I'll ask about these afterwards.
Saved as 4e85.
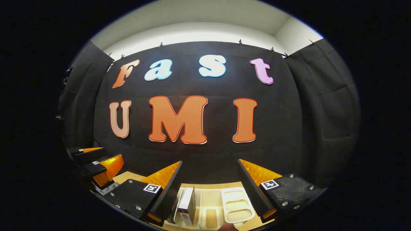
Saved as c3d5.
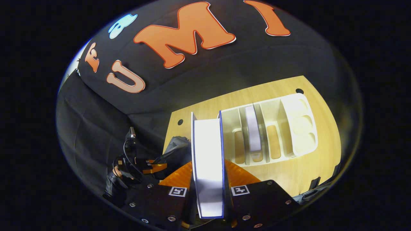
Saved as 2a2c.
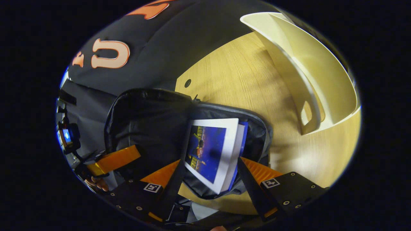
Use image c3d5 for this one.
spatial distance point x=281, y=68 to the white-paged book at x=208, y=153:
0.58 m.
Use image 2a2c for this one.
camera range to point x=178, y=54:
0.42 m.
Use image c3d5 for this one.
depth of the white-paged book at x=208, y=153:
0.11 m.
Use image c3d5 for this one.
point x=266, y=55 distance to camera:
0.31 m.
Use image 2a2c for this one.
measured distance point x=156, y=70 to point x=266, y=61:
0.58 m.
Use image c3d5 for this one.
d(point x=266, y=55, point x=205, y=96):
0.49 m.
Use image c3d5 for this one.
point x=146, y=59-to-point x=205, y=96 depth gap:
0.34 m.
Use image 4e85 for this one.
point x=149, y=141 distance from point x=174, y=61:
0.64 m.
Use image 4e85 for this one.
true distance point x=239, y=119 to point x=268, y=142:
0.28 m.
